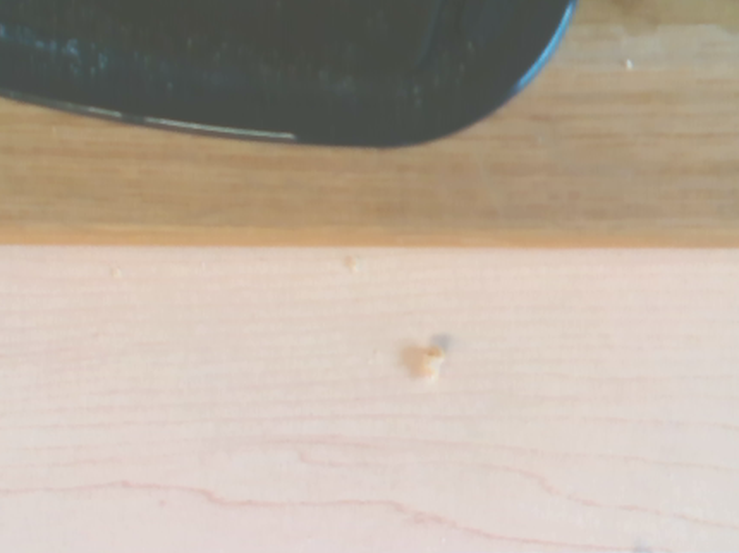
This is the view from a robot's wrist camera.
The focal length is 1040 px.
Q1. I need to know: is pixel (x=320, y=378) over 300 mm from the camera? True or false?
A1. False.

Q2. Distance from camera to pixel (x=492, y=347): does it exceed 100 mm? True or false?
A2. True.

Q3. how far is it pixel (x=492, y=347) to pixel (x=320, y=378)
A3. From pixel (x=492, y=347) to pixel (x=320, y=378) it is 42 mm.

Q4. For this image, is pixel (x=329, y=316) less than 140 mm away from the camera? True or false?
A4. False.

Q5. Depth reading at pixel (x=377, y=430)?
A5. The distance from the camera to pixel (x=377, y=430) is 252 mm.

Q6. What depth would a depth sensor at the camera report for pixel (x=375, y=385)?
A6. The camera sees pixel (x=375, y=385) at a depth of 251 mm.

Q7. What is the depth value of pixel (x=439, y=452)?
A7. The image puts pixel (x=439, y=452) at a depth of 253 mm.

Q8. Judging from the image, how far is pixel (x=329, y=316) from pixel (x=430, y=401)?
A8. The distance from pixel (x=329, y=316) to pixel (x=430, y=401) is 32 mm.

